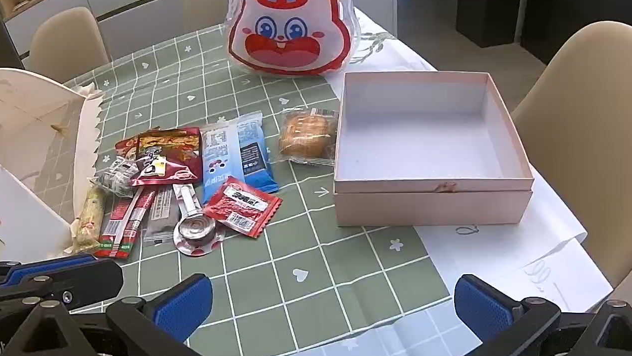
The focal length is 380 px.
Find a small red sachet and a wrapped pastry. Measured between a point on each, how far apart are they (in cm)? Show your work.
Small red sachet: pixel (242, 207), depth ≈ 41.8 cm
Wrapped pastry: pixel (305, 140), depth ≈ 44.6 cm
Difference in the image plane ≈ 10.4 cm
Depth difference = 44.6 - 41.8 = 2.8 cm
Distance = √(difference in the image plane² + depth difference²) = √(10.4² + 2.8²) = 10.8 cm
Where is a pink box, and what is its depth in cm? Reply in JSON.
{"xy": [433, 208], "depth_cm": 36.7}
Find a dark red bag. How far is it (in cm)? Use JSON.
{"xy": [167, 155], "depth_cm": 47.5}
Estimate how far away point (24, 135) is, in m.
0.602
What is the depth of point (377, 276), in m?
0.352
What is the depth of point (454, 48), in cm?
222.0
